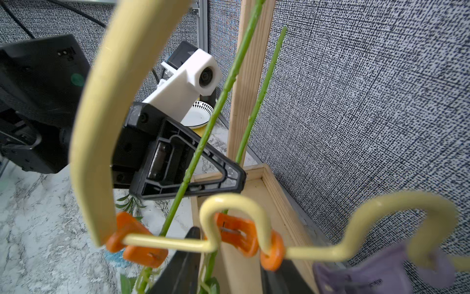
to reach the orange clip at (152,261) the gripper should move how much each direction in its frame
The three-part move needed to put the fingertips on the orange clip at (152,261) is 4.8cm left, 1.9cm down and 0.2cm back.
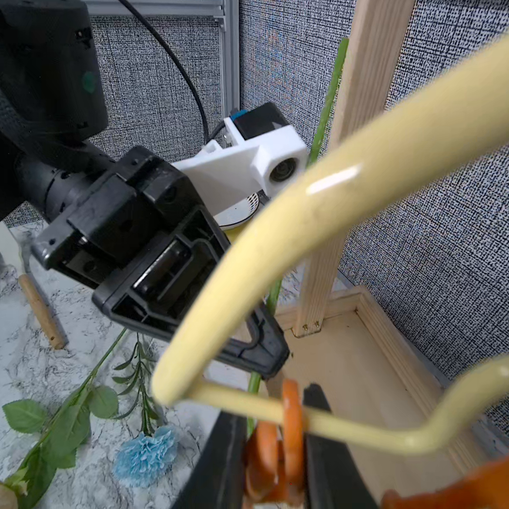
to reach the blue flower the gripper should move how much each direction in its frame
The three-part move needed to put the fingertips on the blue flower is 14.3cm left, 26.0cm down and 13.2cm forward.
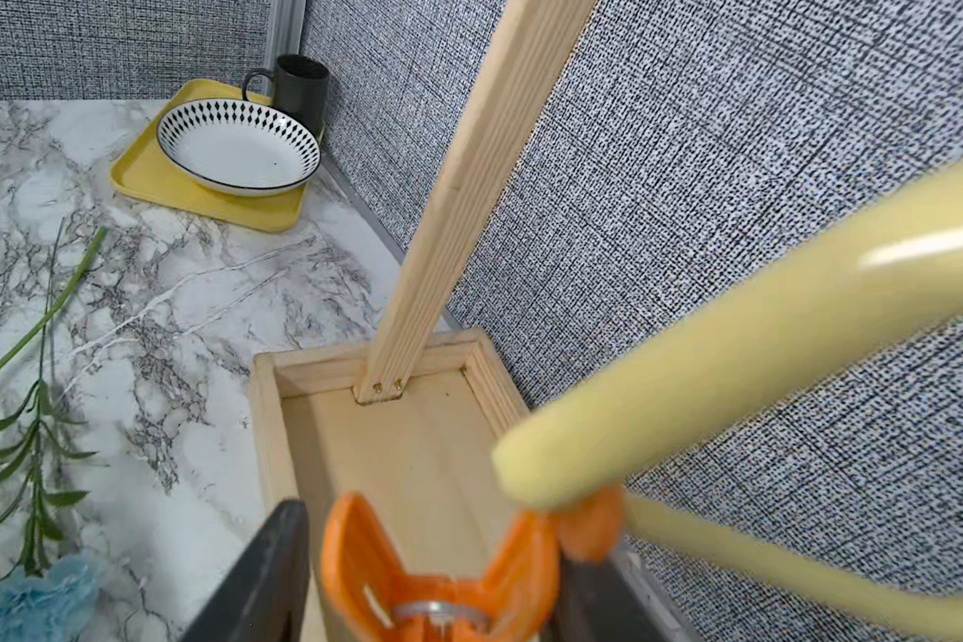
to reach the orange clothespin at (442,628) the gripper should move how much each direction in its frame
The three-part move needed to put the fingertips on the orange clothespin at (442,628) is 0.4cm right, 0.2cm down and 1.6cm back.
